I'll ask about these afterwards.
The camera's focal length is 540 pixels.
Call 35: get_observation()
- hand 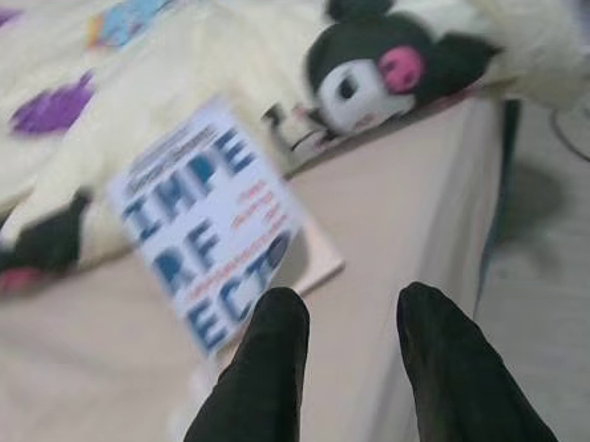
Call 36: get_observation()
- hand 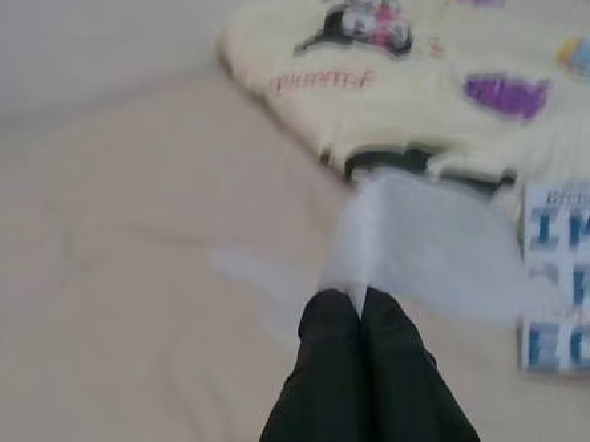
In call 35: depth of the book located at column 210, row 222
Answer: Roughly 0.498 m.
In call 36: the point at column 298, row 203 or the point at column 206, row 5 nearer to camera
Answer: The point at column 298, row 203.
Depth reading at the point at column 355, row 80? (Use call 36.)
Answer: Roughly 0.775 m.
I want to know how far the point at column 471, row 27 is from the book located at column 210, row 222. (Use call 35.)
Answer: Roughly 0.302 m.
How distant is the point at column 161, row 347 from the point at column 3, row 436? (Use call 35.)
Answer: Roughly 0.164 m.
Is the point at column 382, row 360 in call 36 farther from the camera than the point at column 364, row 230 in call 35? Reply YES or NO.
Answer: NO.
